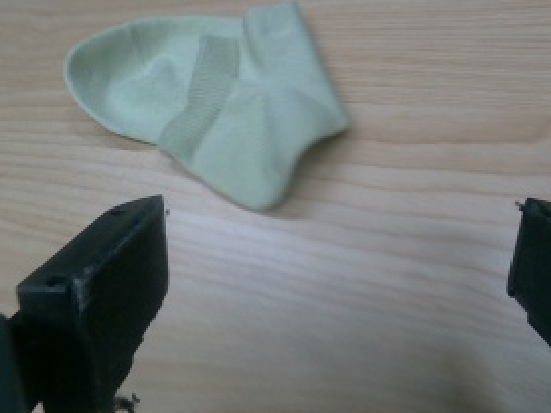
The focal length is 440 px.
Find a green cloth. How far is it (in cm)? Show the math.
Pixel: (211, 86)
Endpoints: (142, 140), (318, 57)
Span in the image = √((318 − 142)² + (140 − 57)²) = 195 px
True span ≈ 8.6 cm
Distance from the camera = focal length × true span ÷ span in the image = 440 × 8.6 ÷ 195 = 19.4 cm
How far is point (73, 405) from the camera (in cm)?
6.7
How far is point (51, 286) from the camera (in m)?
0.062
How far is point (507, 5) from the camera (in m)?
0.198
